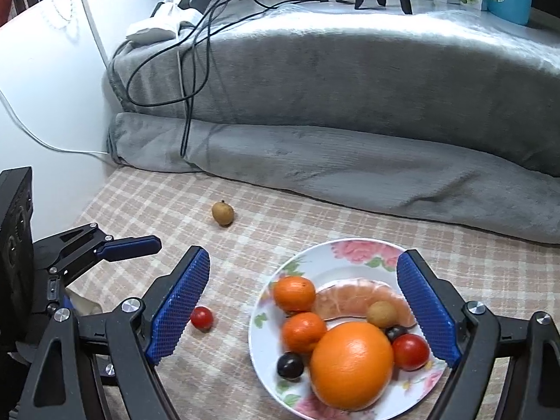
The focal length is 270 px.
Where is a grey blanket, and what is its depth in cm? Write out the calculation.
Position in the image: (372, 172)
Edges: (348, 206), (362, 132)
Span in pixels = √((362 - 348)² + (206 - 132)²) = 75 px
True span ≈ 8.8 cm
Depth = focal length · true span / span in pixels = 270 · 8.8 / 75 = 31.7 cm
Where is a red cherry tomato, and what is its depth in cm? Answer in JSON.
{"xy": [411, 349], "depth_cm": 16.2}
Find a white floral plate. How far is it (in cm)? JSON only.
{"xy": [343, 258], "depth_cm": 25.2}
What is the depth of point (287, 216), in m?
0.330
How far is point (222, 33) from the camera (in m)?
0.296
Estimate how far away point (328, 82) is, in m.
0.286
